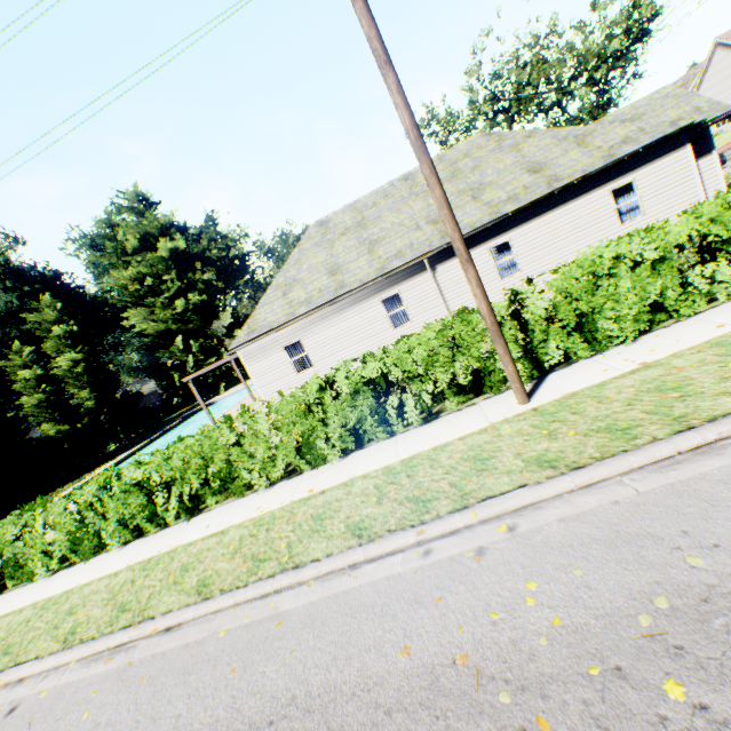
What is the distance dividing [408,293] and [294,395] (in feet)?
32.2

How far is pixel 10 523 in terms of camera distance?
9.43m

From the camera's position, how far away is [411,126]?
5.57m

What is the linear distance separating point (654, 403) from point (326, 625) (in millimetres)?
4888

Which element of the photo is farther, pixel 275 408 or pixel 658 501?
pixel 275 408

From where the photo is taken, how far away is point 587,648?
270 centimetres

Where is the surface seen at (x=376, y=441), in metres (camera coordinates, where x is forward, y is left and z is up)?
(7.88, -0.24, -1.62)

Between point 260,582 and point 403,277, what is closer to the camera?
point 260,582

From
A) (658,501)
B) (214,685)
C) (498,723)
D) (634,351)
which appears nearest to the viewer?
(498,723)

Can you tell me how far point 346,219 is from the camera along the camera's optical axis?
63.9ft

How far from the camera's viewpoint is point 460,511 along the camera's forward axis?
14.9 ft

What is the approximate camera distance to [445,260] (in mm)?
15631

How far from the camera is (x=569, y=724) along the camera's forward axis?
235 cm

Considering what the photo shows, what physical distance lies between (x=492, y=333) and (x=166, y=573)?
7.15m

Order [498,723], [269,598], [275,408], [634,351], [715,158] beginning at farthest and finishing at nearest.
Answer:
[715,158]
[275,408]
[634,351]
[269,598]
[498,723]

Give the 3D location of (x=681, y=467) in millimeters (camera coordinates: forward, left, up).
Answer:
(3827, -3291, -1060)

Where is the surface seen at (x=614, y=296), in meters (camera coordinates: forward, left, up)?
(6.54, -4.45, 1.23)

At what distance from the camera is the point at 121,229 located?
3942 centimetres

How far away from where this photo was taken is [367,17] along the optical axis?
5.30 meters

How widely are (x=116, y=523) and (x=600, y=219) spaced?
19105mm

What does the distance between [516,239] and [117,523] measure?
53.9 ft

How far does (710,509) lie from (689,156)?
16.9 m
